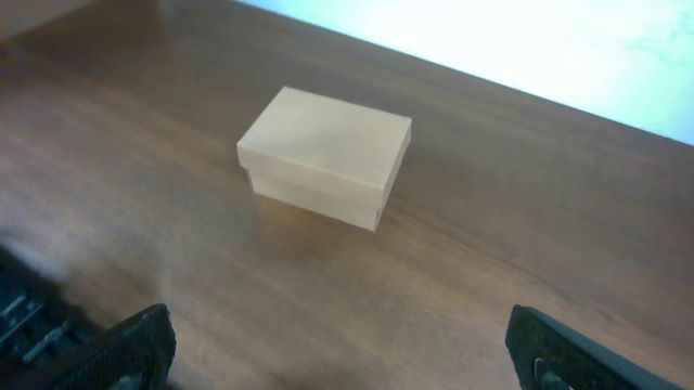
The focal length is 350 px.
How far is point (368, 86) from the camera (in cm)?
70.5
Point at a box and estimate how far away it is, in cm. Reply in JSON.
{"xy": [321, 146], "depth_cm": 44.9}
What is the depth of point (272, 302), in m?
0.427
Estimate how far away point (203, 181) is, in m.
0.541
